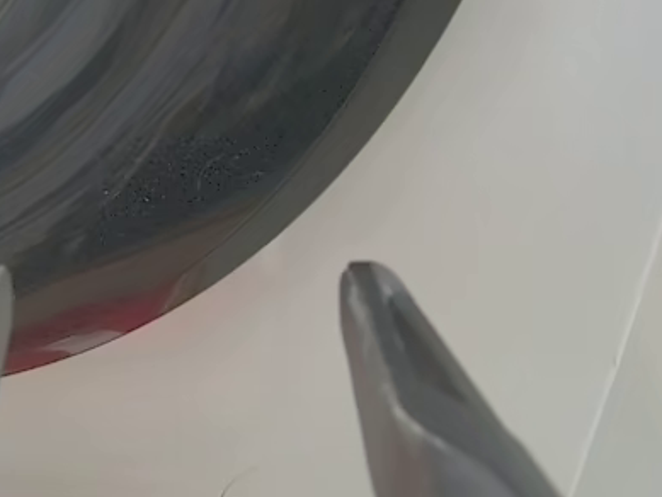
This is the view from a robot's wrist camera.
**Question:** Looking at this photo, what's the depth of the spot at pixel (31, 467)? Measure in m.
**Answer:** 0.371 m

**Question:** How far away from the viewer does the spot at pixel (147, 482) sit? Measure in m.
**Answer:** 0.383 m

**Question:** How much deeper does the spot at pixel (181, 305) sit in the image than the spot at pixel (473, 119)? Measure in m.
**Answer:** 0.046 m

